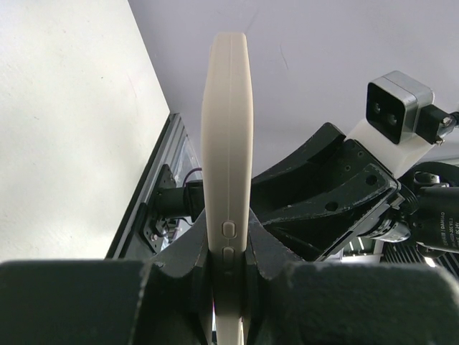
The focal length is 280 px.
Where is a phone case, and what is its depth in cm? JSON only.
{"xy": [228, 129], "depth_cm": 6.6}
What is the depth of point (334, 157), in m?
0.24
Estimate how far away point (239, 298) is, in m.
0.10
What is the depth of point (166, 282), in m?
0.04
